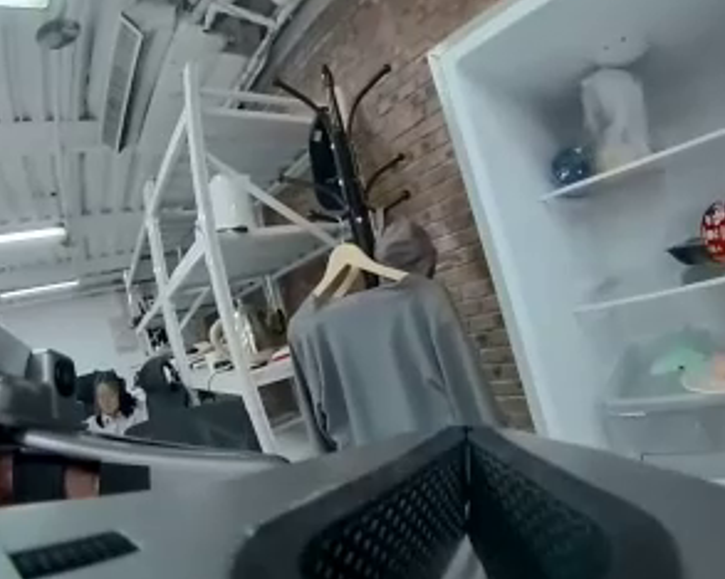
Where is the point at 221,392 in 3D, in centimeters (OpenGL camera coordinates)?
(-47.8, -34.2, -127.2)

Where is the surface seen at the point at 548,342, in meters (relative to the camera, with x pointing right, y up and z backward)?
(0.261, -0.082, -0.489)

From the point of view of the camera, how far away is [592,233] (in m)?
0.68

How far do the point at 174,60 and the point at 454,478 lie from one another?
2.40m

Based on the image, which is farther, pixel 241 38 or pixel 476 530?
pixel 241 38

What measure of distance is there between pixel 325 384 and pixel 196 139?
2.693 ft

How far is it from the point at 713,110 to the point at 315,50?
5.822ft

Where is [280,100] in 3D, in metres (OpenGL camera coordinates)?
(-0.335, 0.701, -1.346)

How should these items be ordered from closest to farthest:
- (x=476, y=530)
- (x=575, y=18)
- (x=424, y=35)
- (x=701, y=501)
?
(x=701, y=501) → (x=476, y=530) → (x=575, y=18) → (x=424, y=35)

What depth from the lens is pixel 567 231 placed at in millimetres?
606

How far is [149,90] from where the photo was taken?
209.2cm

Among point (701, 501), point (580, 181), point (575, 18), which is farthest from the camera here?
point (580, 181)

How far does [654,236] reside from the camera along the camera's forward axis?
2.070ft

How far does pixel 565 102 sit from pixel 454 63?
293 millimetres

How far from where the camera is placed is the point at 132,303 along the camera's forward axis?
369.5cm

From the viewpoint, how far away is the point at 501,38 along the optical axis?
0.43m

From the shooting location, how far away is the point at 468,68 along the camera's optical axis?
0.50 metres

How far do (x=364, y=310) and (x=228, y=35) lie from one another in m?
1.80

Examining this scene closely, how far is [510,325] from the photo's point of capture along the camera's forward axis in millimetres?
497

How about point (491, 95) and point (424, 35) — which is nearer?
point (491, 95)

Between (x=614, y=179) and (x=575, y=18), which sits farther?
(x=614, y=179)

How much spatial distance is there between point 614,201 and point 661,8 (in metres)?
0.44

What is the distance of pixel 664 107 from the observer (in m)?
0.54
